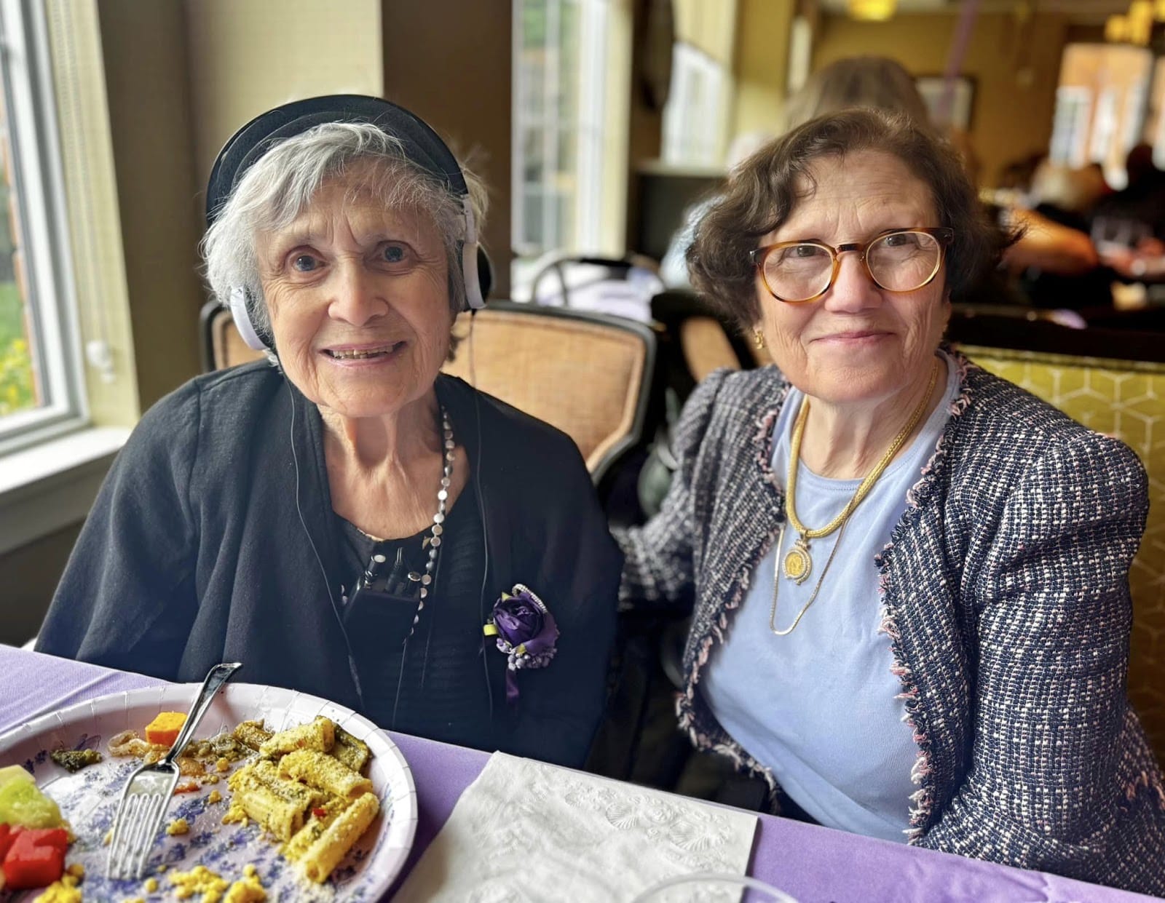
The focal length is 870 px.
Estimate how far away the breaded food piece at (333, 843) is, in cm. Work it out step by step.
Edges: (375, 796), (305, 877)
Physical size ≈ 7.9 cm
Apparent size = √((375 − 305)² + (877 − 796)²) = 107 px
Depth = focal length × physical size / apparent size = 870 × 7.9 / 107 = 64.2 cm
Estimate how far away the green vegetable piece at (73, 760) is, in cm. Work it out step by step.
Edges: (52, 760), (101, 759)
Physical size ≈ 4.1 cm
Apparent size = √((101 − 52)² + (760 − 759)²) = 49 px
Depth = focal length × physical size / apparent size = 870 × 4.1 / 49 = 72.8 cm
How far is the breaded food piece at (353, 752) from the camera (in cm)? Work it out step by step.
Edges: (334, 736), (370, 759)
Physical size ≈ 3.6 cm
Apparent size = √((370 − 334)² + (759 − 736)²) = 43 px
Depth = focal length × physical size / apparent size = 870 × 3.6 / 43 = 72.8 cm
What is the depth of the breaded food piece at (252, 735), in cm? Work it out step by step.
Edges: (262, 721), (239, 744)
Physical size ≈ 2.8 cm
Apparent size = √((262 − 239)² + (744 − 721)²) = 33 px
Depth = focal length × physical size / apparent size = 870 × 2.8 / 33 = 73.8 cm
